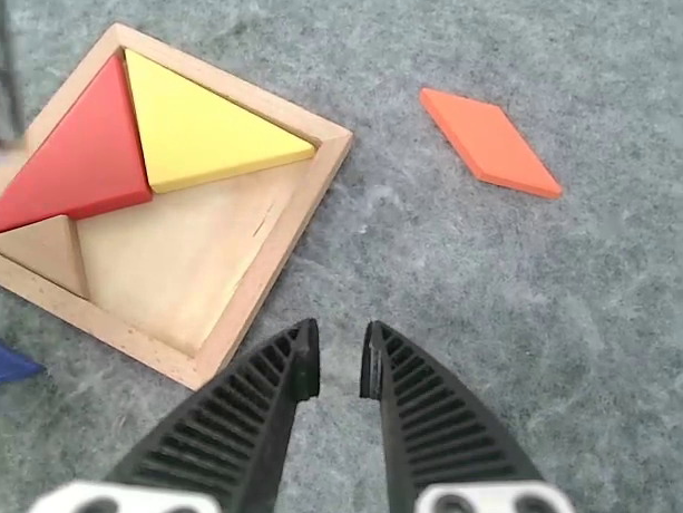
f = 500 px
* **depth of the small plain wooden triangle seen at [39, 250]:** 198 millimetres
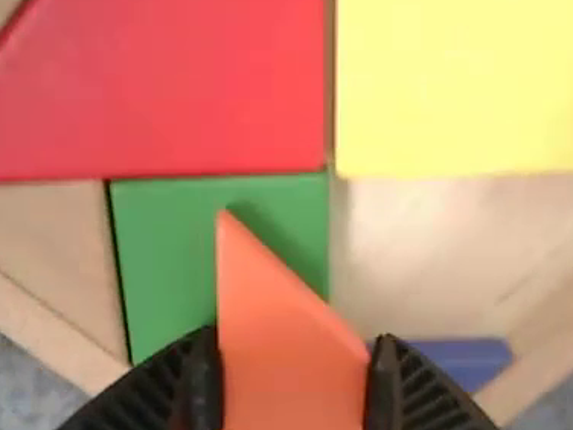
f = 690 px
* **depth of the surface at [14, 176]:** 115 millimetres
